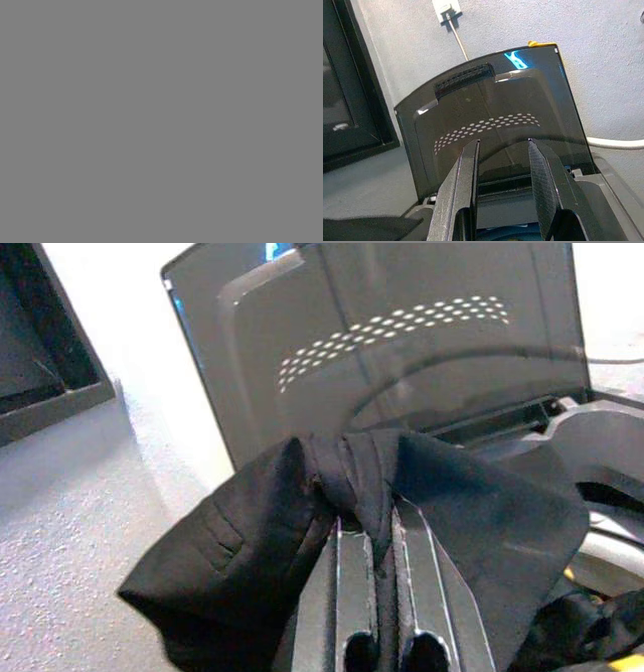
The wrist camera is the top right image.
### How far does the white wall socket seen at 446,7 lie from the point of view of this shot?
Approximately 64.1 centimetres.

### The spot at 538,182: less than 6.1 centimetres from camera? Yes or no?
No.

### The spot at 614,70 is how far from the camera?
Approximately 53.2 centimetres.

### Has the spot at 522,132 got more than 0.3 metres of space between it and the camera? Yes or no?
Yes.

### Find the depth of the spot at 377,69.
Approximately 72.7 centimetres.

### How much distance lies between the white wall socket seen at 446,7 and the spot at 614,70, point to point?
Approximately 52.7 centimetres.

